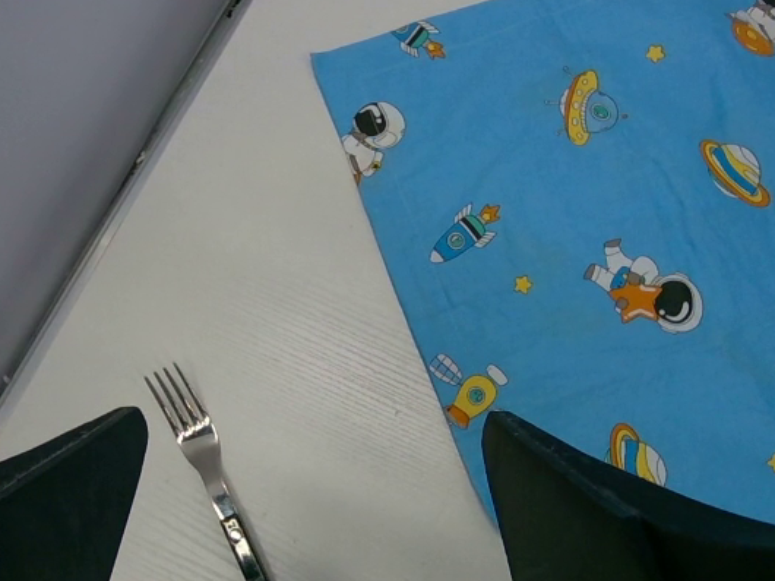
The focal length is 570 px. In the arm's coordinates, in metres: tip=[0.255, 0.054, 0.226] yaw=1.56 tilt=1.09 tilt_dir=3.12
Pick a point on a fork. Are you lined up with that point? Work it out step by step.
Fork: at (224, 508)
Spot straight below the gripper: (323, 452)
Gap right in the picture ≈ -0.061 m
Gap up in the picture ≈ -0.035 m
Picture right, in the arm's axes = (cos(yaw), sin(yaw)) = (cos(1.56), sin(1.56)) = (0.011, 1.000)
Picture up, in the arm's axes = (-sin(yaw), cos(yaw)) = (-1.000, 0.011)
Move = gap right * picture right + gap up * picture up = -0.061 * (0.011, 1.000) + (-0.035) * (-1.000, 0.011) = (0.034, -0.061) m
Goal = tip + move = (0.255, 0.054) + (0.034, -0.061) = (0.289, -0.007) m
Distance to move = sqrt(0.034^2 + (-0.061)^2) = 0.070 m
Lined up (within 0.02 m)? 0.070 >= 0.02, so no
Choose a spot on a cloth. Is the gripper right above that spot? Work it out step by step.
Cloth: at (575, 215)
Spot straight below the gripper: (323, 452)
Gap right in the picture ≈ 0.166 m
Gap up in the picture ≈ 0.154 m
Picture right, in the arm's axes = (cos(yaw), sin(yaw)) = (cos(1.56), sin(1.56)) = (0.011, 1.000)
Picture up, in the arm's axes = (-sin(yaw), cos(yaw)) = (-1.000, 0.011)
Move = gap right * picture right + gap up * picture up = 0.166 * (0.011, 1.000) + 0.154 * (-1.000, 0.011) = (-0.152, 0.168) m
Goal = tip + move = (0.255, 0.054) + (-0.152, 0.168) = (0.103, 0.222) m
Distance to move = sqrt((-0.152)^2 + 0.168^2) = 0.227 m
Lined up (within 0.02 m)? 0.227 >= 0.02, so no
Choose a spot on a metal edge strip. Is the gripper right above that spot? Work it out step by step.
Metal edge strip: at (92, 245)
Spot straight below the gripper: (323, 452)
Gap right in the picture ≈ -0.167 m
Gap up in the picture ≈ 0.147 m
Picture right, in the arm's axes = (cos(yaw), sin(yaw)) = (cos(1.56), sin(1.56)) = (0.011, 1.000)
Picture up, in the arm's axes = (-sin(yaw), cos(yaw)) = (-1.000, 0.011)
Move = gap right * picture right + gap up * picture up = -0.167 * (0.011, 1.000) + 0.147 * (-1.000, 0.011) = (-0.149, -0.165) m
Goal = tip + move = (0.255, 0.054) + (-0.149, -0.165) = (0.106, -0.111) m
Distance to move = sqrt((-0.149)^2 + (-0.165)^2) = 0.222 m
Lined up (within 0.02 m)? 0.222 >= 0.02, so no
